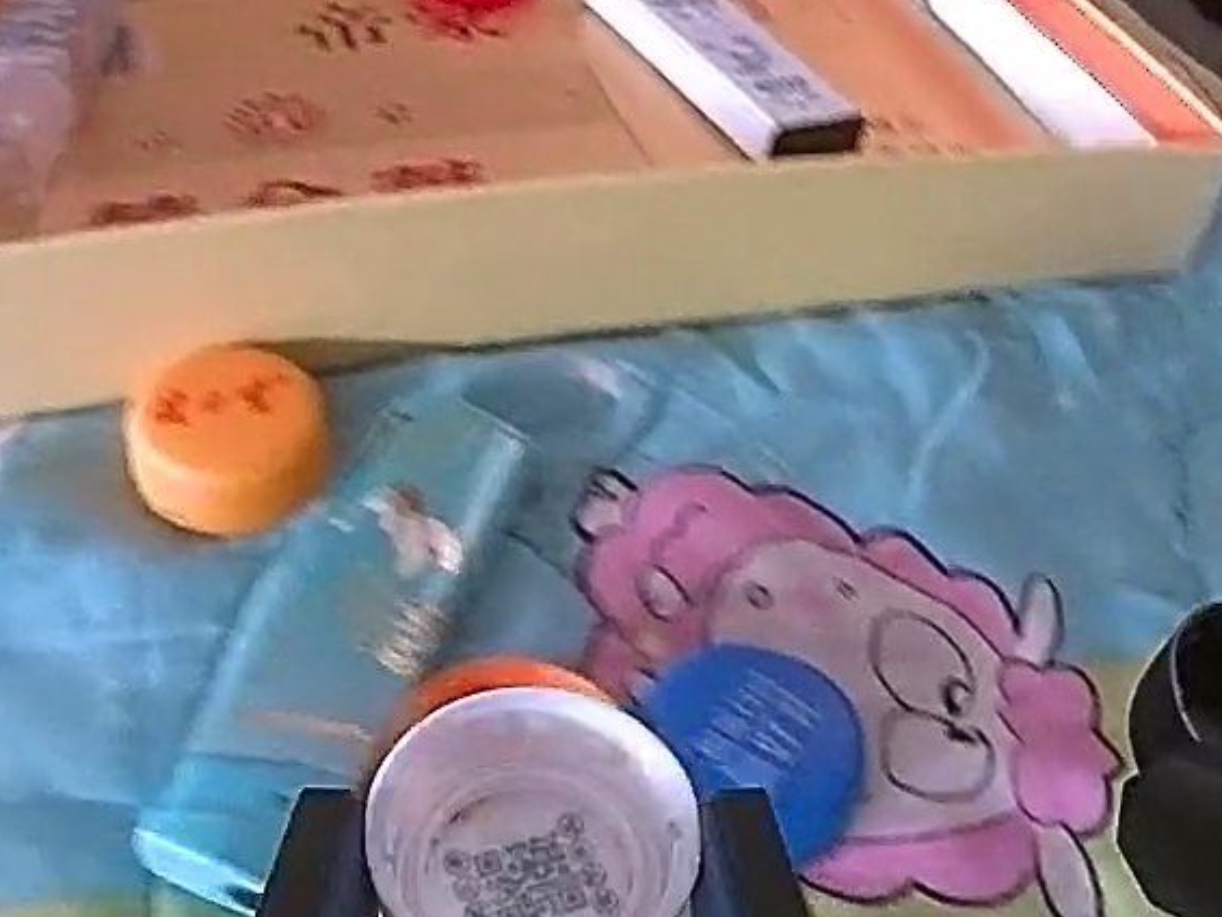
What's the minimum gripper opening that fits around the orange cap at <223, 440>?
Around 30 millimetres, I'd say.

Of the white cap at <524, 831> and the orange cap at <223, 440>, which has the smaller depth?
The nearer one is the white cap.

